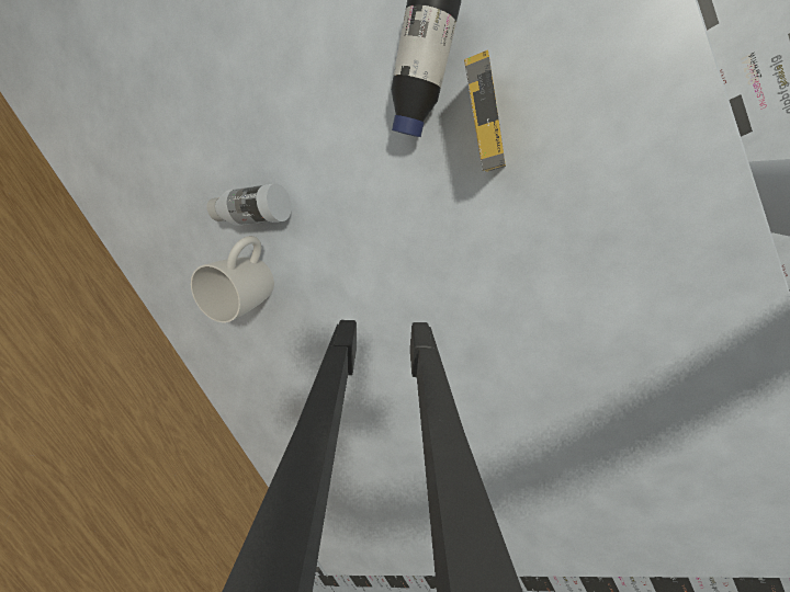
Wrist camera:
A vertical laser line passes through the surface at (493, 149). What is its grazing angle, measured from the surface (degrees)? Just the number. 90
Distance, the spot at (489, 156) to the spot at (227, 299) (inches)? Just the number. 15.4
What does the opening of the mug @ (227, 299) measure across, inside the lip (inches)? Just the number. 2.9
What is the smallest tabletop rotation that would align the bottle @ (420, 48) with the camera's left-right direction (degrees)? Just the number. 77
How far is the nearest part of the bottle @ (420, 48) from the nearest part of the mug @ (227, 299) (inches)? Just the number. 8.4
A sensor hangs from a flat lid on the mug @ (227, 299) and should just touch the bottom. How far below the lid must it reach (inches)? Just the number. 2.7
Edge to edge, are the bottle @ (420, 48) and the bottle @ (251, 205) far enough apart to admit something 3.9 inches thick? Yes
